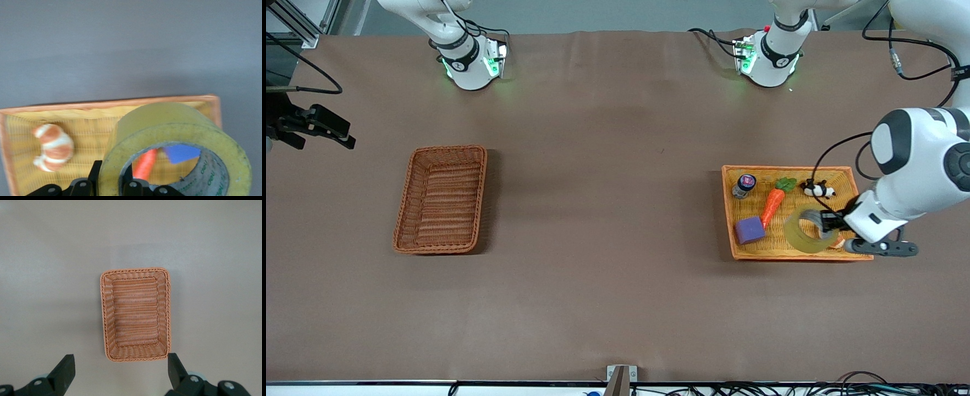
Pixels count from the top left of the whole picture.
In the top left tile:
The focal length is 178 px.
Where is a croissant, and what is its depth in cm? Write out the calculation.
Pixel: (53, 146)
Opposite edges: (53, 171), (54, 124)
Apparent size = sqrt((54 - 53)^2 + (171 - 124)^2) = 47 px
Actual size: about 9.3 cm
Depth = focal length * actual size / apparent size = 178 * 9.3 / 47 = 35.2 cm
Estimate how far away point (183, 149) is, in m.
0.315
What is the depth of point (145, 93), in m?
0.367
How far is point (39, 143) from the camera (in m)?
0.378
